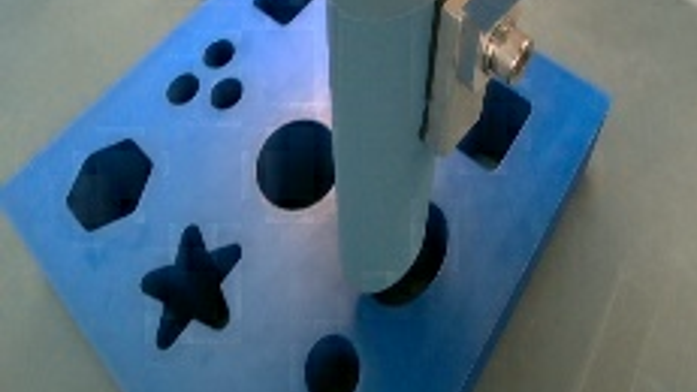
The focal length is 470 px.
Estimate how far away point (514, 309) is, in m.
0.247
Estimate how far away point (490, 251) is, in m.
0.210
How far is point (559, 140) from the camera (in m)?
0.235
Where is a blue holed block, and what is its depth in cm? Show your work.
Location: (185, 224)
Endpoints: (74, 124), (484, 362)
Apparent span = √((484 - 74)² + (362 - 124)²) = 474 px
Actual span ≈ 23.4 cm
Depth = focal length × actual span / apparent span = 470 × 23.4 / 474 = 23.2 cm
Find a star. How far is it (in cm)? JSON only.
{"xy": [188, 287], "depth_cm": 22.8}
